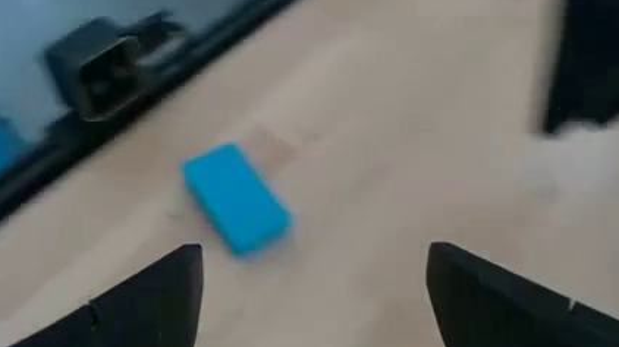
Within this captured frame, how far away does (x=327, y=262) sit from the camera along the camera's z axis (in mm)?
275

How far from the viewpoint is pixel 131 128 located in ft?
1.01

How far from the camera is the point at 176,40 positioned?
33.1 centimetres

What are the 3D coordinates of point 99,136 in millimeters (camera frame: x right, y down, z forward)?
(-133, -23, 291)

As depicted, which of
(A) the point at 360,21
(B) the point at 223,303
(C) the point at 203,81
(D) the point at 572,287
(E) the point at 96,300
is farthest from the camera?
(A) the point at 360,21

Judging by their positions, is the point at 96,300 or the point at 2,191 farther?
the point at 2,191

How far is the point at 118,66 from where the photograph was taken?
0.923 ft

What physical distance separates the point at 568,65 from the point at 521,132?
5.75 inches

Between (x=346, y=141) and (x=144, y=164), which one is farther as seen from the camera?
(x=346, y=141)

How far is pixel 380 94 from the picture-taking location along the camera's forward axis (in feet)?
1.17

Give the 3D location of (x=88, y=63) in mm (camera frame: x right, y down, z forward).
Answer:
(-125, -63, 263)

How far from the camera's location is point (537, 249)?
301mm

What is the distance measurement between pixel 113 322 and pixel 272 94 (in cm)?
28.9

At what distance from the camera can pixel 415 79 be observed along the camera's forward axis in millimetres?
371

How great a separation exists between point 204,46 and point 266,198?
5.68 inches

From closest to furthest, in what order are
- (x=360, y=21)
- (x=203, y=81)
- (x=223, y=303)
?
(x=223, y=303), (x=203, y=81), (x=360, y=21)

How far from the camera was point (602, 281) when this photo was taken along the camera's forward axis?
294mm

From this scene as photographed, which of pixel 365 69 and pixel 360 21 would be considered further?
pixel 360 21

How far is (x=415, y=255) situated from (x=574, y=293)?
0.10 metres

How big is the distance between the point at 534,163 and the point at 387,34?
6.00 inches

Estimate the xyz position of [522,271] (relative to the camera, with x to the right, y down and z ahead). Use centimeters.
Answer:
(12.6, 5.9, 29.1)

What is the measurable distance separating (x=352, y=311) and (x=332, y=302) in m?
0.01

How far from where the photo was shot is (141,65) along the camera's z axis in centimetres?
30.4
